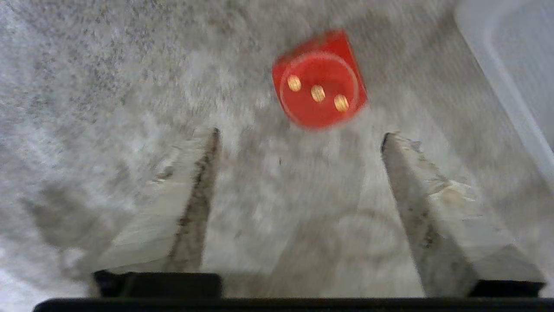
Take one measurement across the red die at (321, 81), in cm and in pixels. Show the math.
Actual size ≈ 4.7 cm
Endpoints: (278, 97), (358, 68)
Apparent size = sqrt((358 - 278)^2 + (97 - 68)^2) = 85 px
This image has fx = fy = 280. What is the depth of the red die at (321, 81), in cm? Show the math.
Depth = focal length * actual size / apparent size = 280 * 4.7 / 85 = 15.5 cm
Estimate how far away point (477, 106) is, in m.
0.197
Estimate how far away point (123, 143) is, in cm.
27.5
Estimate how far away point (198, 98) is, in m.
0.234
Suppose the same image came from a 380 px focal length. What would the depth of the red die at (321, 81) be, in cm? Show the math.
Depth = focal length * actual size / apparent size = 380 * 4.7 / 85 = 21.0 cm
